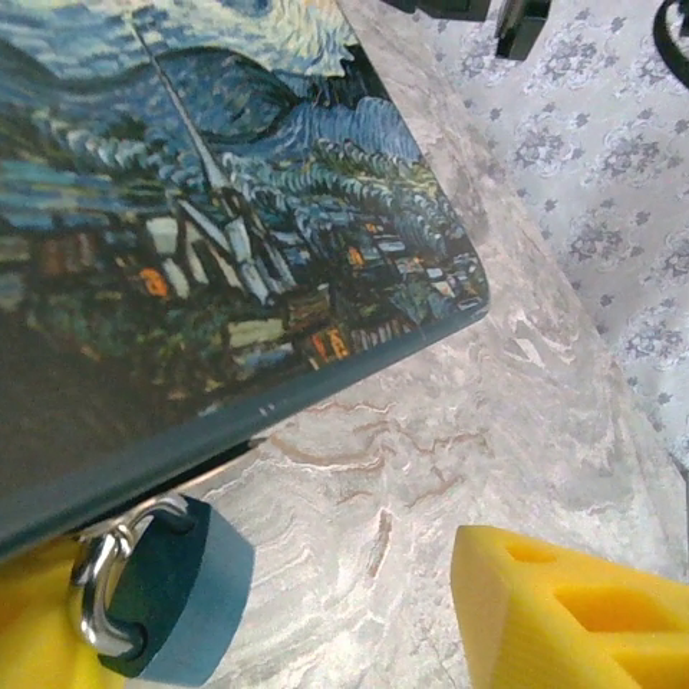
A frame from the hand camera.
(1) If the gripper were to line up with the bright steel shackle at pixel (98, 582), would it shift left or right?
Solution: left
